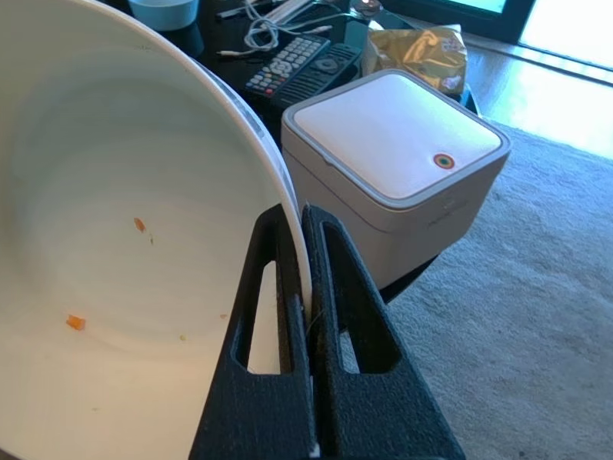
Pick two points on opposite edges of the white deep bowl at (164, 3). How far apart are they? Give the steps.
True span ~ 11.0 cm
Endpoints: (128, 3), (198, 3)
Span in the image = 198 - 128 = 70 px
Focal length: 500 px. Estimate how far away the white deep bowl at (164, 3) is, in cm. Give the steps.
Distance = focal length * true span / span in the image = 500 * 11.0 / 70 = 78.6 cm
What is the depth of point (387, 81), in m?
0.462
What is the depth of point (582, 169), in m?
1.277
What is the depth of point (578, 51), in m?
1.707
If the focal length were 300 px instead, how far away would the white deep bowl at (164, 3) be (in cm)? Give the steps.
Distance = focal length * true span / span in the image = 300 * 11.0 / 70 = 47.1 cm
